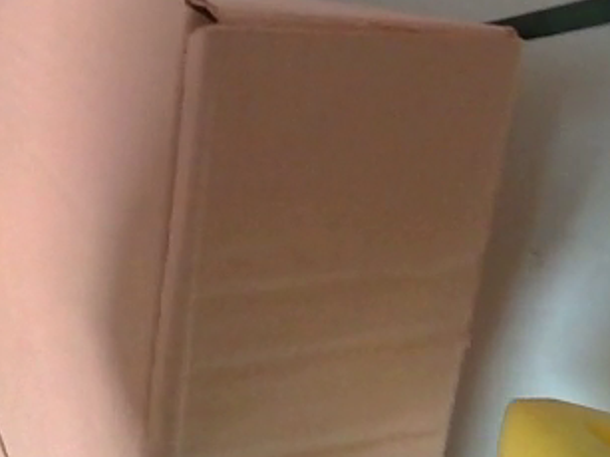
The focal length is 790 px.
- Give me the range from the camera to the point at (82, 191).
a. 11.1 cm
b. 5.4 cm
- a
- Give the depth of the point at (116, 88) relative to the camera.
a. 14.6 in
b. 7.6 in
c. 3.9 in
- c
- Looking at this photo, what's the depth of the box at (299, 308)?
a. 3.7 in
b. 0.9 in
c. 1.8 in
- a
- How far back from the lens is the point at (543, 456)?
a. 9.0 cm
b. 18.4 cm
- a
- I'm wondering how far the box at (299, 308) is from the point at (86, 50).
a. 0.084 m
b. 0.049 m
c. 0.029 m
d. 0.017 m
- b
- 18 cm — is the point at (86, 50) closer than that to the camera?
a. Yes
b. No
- a
